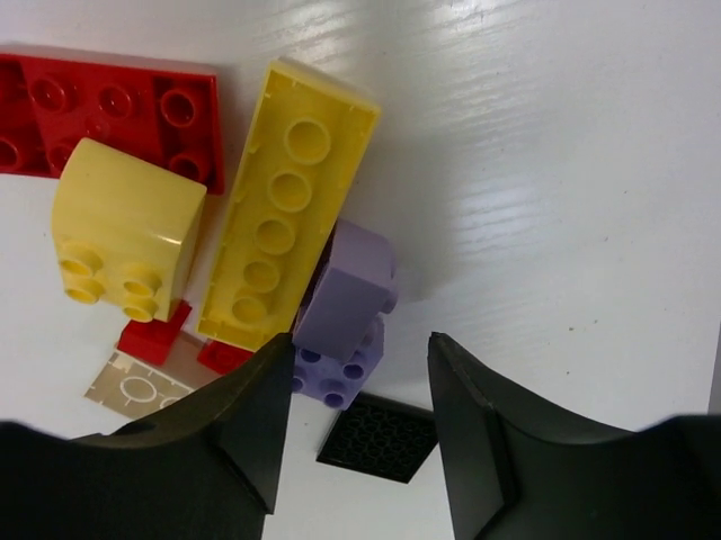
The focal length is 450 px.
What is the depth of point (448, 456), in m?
0.111
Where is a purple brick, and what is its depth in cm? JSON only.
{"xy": [344, 298], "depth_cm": 12.8}
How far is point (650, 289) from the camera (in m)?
0.160
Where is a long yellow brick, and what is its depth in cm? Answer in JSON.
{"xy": [282, 203], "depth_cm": 13.1}
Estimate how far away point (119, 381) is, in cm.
15.8
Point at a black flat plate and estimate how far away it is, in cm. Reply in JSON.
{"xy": [377, 439], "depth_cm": 19.9}
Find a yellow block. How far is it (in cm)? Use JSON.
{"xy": [124, 225], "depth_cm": 11.3}
